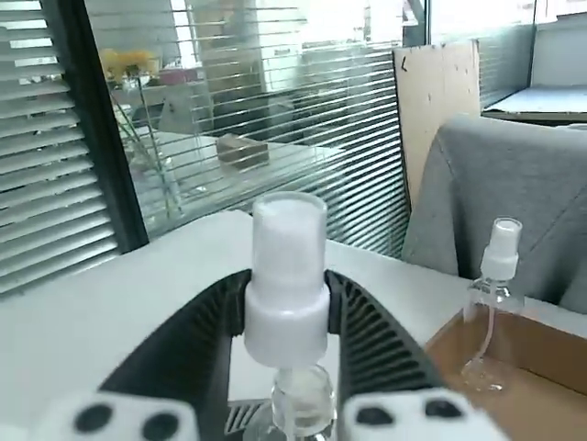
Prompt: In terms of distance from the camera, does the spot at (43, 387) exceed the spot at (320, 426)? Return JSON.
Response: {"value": true}

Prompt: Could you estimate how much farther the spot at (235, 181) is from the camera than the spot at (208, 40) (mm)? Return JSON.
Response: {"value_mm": 105}

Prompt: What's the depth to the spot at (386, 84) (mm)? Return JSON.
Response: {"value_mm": 1020}

